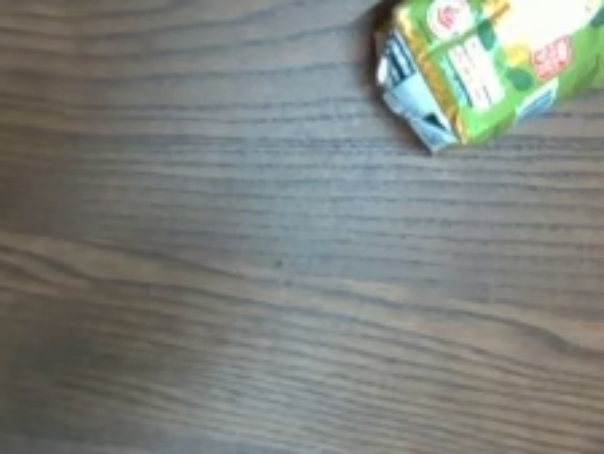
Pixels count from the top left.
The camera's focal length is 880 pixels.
1. What distance separates pixel (60, 447) from the camera? In cm, please.
34.0 centimeters.
2. At what distance from the camera does pixel (519, 366) appear? In cm, please.
36.6 centimeters.
3. how far away is pixel (460, 347) from the camera in this shot
In cm, please.
36.1 centimeters.
4. What is the depth value of pixel (191, 449)? In cm, please.
34.8 centimeters.
5. Along the viewing direction, how far away is pixel (344, 213)? In cm, please.
34.9 centimeters.
6. Depth reading at pixel (530, 385)? In cm, please.
36.7 centimeters.
